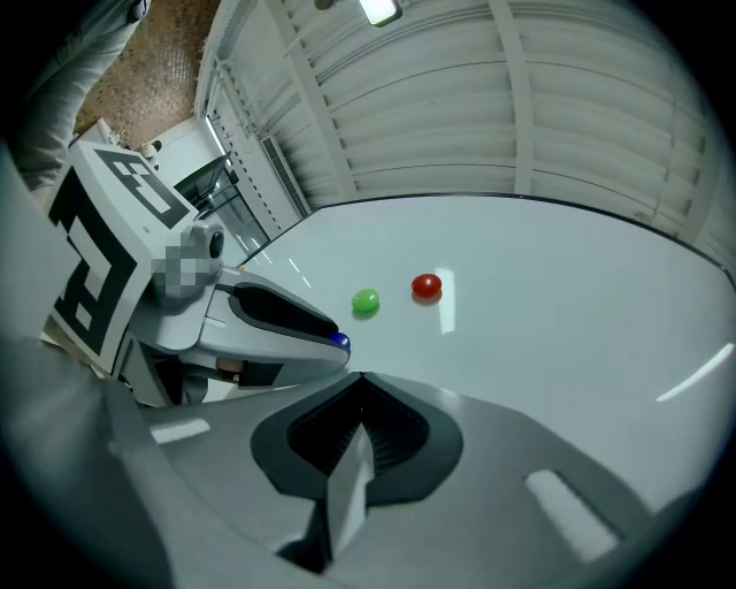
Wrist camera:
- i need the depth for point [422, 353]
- 128 millimeters
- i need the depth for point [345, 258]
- 270 millimeters
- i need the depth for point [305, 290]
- 246 millimeters
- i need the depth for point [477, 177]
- 1036 millimeters
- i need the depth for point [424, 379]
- 119 millimeters
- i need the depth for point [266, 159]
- 1838 millimeters
